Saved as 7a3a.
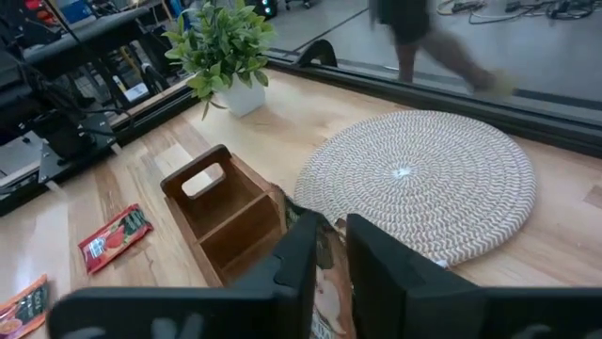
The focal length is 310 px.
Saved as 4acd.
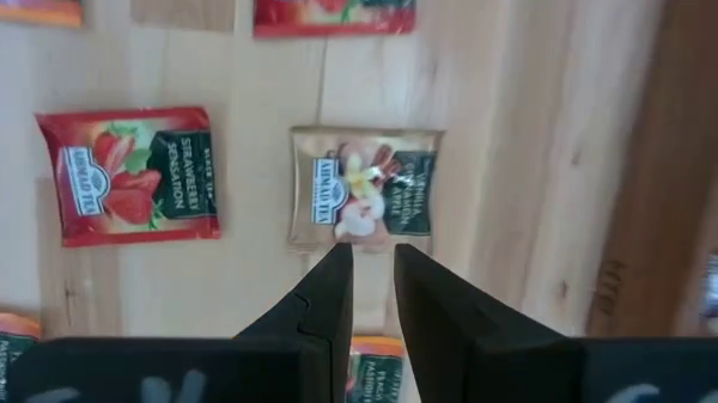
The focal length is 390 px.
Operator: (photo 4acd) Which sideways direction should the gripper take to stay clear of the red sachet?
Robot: right
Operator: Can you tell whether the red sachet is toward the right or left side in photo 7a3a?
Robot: left
